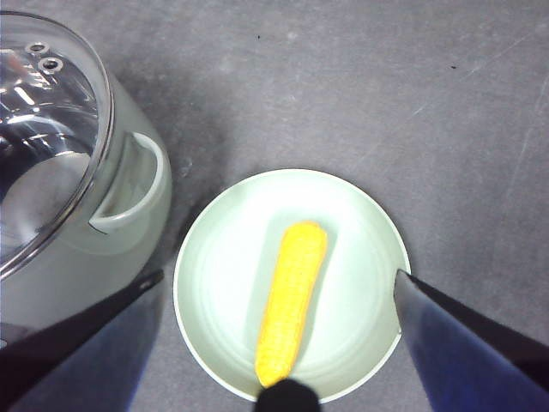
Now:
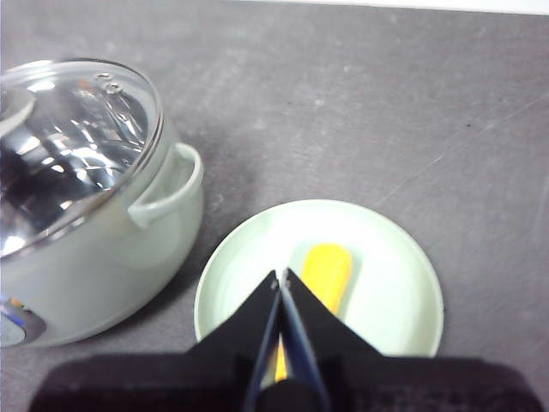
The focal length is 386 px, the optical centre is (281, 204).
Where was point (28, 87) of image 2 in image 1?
out of view
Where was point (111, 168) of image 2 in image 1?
[64, 136]
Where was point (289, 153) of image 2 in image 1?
[261, 104]
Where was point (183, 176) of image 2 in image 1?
[146, 164]
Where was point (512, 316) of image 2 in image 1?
[477, 284]
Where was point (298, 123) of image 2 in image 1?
[270, 64]
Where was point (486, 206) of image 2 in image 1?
[463, 167]
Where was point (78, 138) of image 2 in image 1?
[21, 105]
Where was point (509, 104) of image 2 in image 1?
[499, 39]
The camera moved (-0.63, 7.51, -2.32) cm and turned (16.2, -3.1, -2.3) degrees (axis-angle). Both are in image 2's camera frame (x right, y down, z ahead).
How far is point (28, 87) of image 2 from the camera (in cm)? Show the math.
In image 1: out of view, so can't triangulate
Depth by eye ~ 37.7 cm
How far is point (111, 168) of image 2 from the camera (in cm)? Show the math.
In image 1: (64, 136)
Lens distortion: small
Without the rotation = (64, 136) rotated by (-16.2, 3.1, 2.3) degrees = (94, 238)
Shift in y = 238 - 168 = 70 px
Pixels from centre = 238 - 204 = 34 px
Depth = (focal length * move down - pixels from centre * move ahead) / shift = (386 * 7.51 - 34 * (-2.32)) / 70 = (2898.86 - (-78.88)) / 70 = 2977.74 / 70 = 42.5 cm
